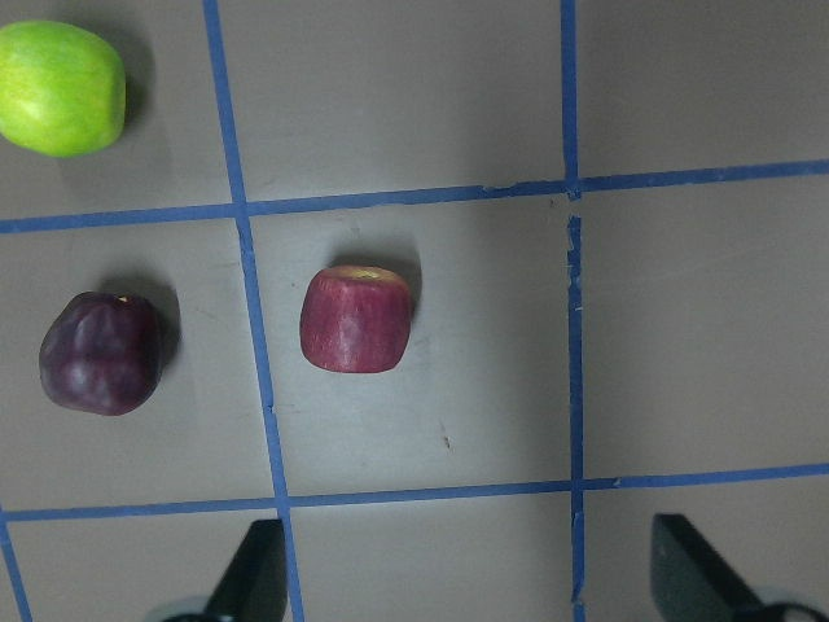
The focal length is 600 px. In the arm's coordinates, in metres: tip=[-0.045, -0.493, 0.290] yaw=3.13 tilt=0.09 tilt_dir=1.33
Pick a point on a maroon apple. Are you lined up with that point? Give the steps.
Maroon apple: at (102, 354)
Going straight down, the gripper lands at: (445, 308)
Offset right in the image ≈ -0.230 m
Offset up in the image ≈ -0.016 m
Image right, in the arm's axes = (cos(yaw), sin(yaw)) = (cos(3.13), sin(3.13)) = (-1.000, 0.012)
Image up, in the arm's axes = (-sin(yaw), cos(yaw)) = (-0.012, -1.000)
Move = offset right × image right + offset up × image up = -0.230 × (-1.000, 0.012) + (-0.016) × (-0.012, -1.000) = (0.230, 0.013) m
New position = tip + move = (-0.045, -0.493) + (0.230, 0.013) = (0.185, -0.480) m
Distance to move = √(0.230² + 0.013²) = 0.230 m
Lined up (within 0.02 m)? 0.230 ≥ 0.02, so no
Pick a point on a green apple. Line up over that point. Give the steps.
Green apple: at (64, 88)
Going straight down, the gripper lands at: (445, 308)
Offset right in the image ≈ -0.225 m
Offset up in the image ≈ 0.151 m
Image right, in the arm's axes = (cos(yaw), sin(yaw)) = (cos(3.13), sin(3.13)) = (-1.000, 0.012)
Image up, in the arm's axes = (-sin(yaw), cos(yaw)) = (-0.012, -1.000)
Move = offset right × image right + offset up × image up = -0.225 × (-1.000, 0.012) + 0.151 × (-0.012, -1.000) = (0.223, -0.154) m
New position = tip + move = (-0.045, -0.493) + (0.223, -0.154) = (0.178, -0.647) m
Distance to move = √(0.223² + (-0.154)²) = 0.271 m
Lined up already (within 0.02 m)? 0.271 ≥ 0.02, so no
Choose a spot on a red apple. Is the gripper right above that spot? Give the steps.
Red apple: at (356, 320)
Going straight down, the gripper lands at: (445, 308)
Offset right in the image ≈ -0.058 m
Offset up in the image ≈ 0.007 m
Image right, in the arm's axes = (cos(yaw), sin(yaw)) = (cos(3.13), sin(3.13)) = (-1.000, 0.012)
Image up, in the arm's axes = (-sin(yaw), cos(yaw)) = (-0.012, -1.000)
Move = offset right × image right + offset up × image up = -0.058 × (-1.000, 0.012) + 0.007 × (-0.012, -1.000) = (0.058, -0.008) m
New position = tip + move = (-0.045, -0.493) + (0.058, -0.008) = (0.013, -0.501) m
Distance to move = √(0.058² + (-0.008)²) = 0.059 m
Lined up (within 0.02 m)? 0.059 ≥ 0.02, so no
